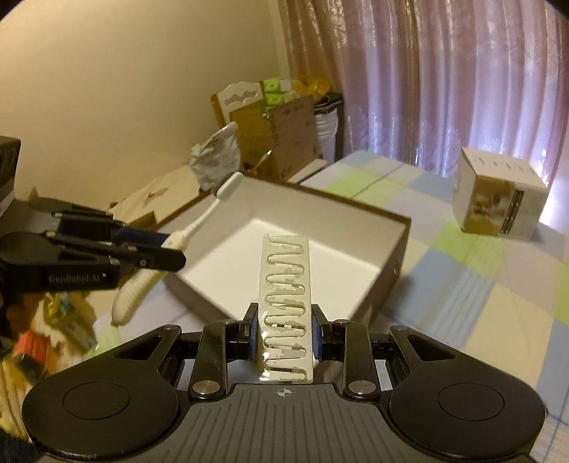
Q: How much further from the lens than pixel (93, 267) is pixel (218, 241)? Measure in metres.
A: 0.41 m
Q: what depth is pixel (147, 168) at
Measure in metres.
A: 1.53 m
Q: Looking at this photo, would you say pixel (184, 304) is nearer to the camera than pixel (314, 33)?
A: yes
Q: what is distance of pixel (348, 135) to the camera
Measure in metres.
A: 1.71 m
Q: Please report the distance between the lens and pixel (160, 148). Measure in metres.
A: 1.53 m
